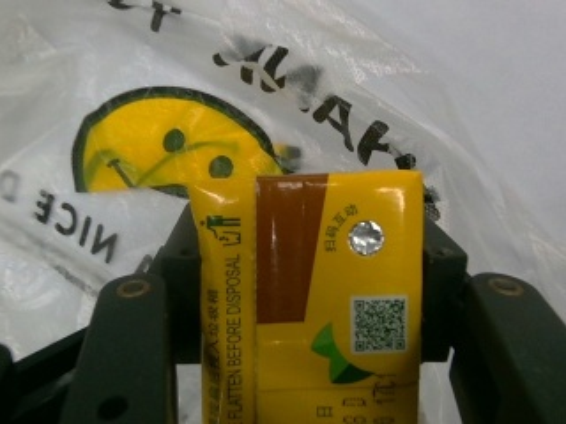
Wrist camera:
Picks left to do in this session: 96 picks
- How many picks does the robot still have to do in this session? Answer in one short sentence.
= The robot still has 96 picks to do.
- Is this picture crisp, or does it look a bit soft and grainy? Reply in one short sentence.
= The picture looks a bit soft and grainy.
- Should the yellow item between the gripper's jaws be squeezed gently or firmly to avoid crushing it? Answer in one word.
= Gently
- What is the direct line distance between the point at (x=193, y=272) and the crumpled bag at (x=32, y=133) in mm? Leave out the unit.
= 166
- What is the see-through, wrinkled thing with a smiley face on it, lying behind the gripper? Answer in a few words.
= A clear plastic bag
